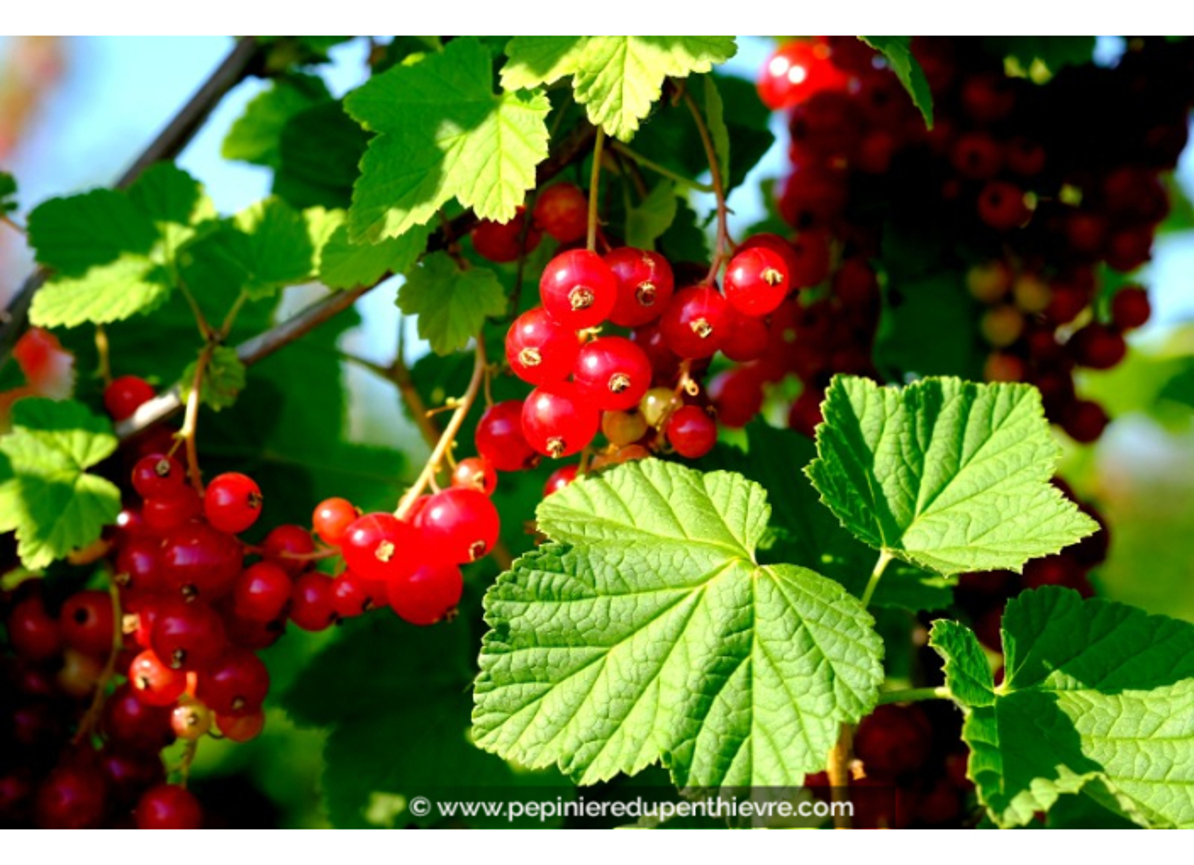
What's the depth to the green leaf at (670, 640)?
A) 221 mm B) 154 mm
A
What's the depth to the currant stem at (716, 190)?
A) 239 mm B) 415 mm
A
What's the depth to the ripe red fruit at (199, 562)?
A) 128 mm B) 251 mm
B
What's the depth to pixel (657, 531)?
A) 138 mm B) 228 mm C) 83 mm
B
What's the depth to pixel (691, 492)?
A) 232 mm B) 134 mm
A
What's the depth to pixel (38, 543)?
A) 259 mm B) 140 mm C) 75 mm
A
